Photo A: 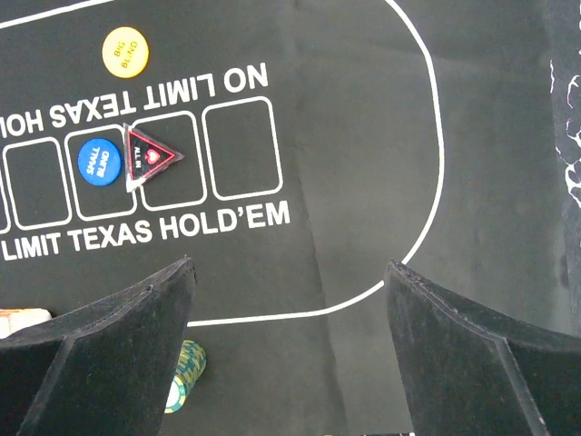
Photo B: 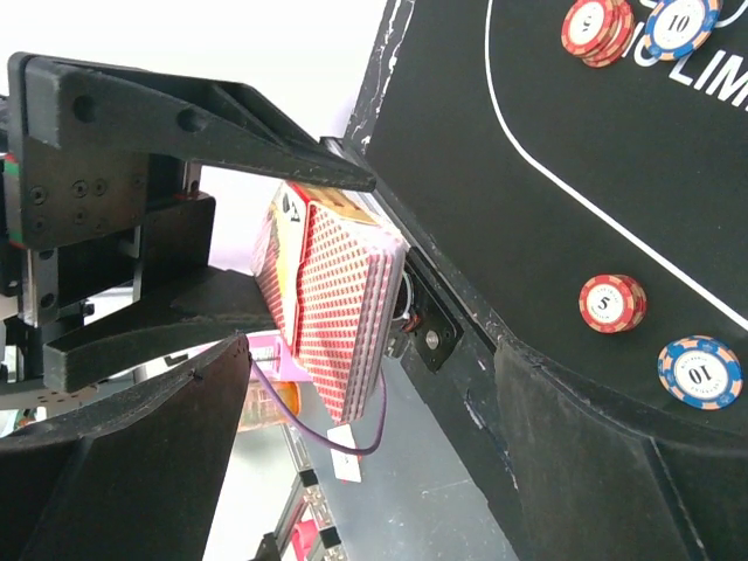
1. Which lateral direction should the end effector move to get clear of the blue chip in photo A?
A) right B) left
A) right
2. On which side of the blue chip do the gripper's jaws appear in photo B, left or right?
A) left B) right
A) left
